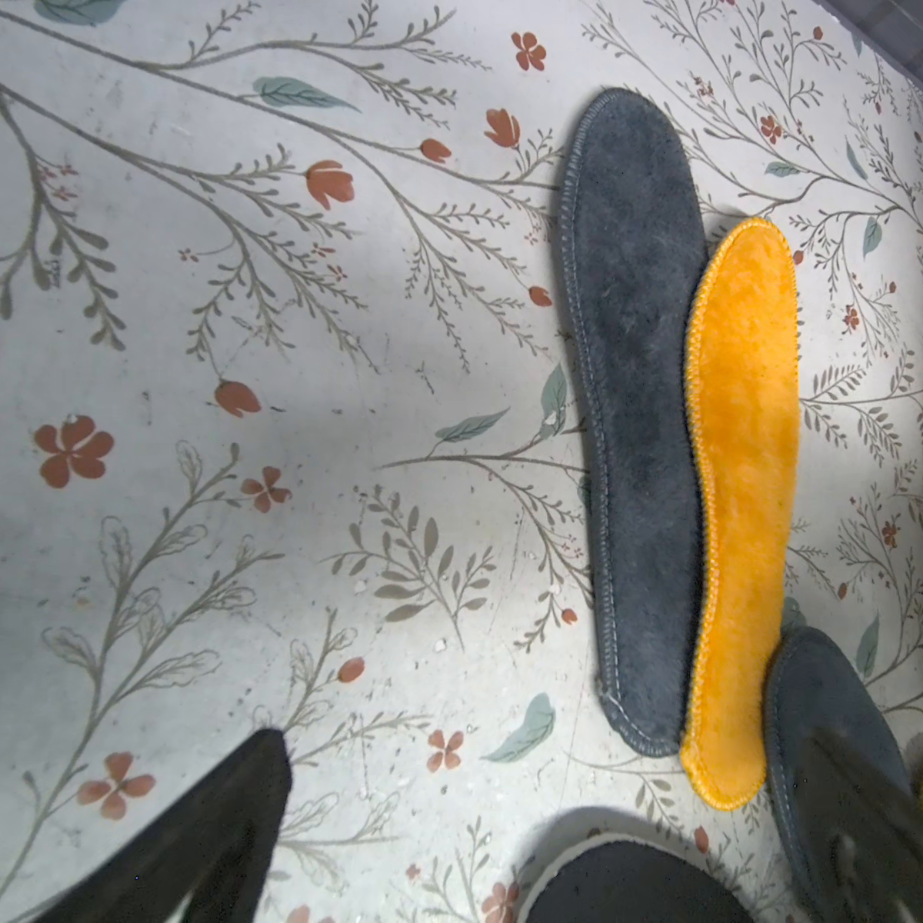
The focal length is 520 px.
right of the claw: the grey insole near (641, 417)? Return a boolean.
true

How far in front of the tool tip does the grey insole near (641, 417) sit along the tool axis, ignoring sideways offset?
128 millimeters

